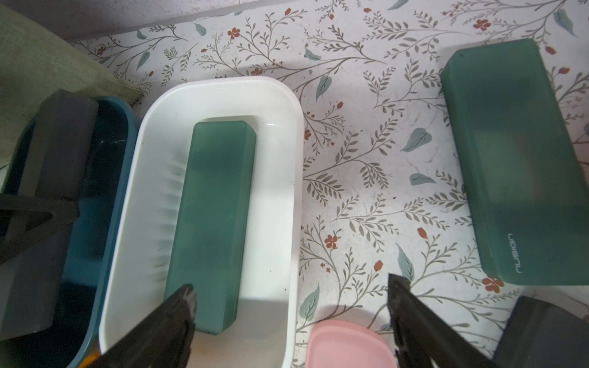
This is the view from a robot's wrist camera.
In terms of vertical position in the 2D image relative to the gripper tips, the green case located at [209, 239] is further up.
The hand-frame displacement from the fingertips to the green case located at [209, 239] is 3.3 inches to the left, 2.2 inches down and 3.9 inches forward.
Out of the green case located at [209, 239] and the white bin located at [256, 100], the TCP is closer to the green case.
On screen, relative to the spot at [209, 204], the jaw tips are lower.
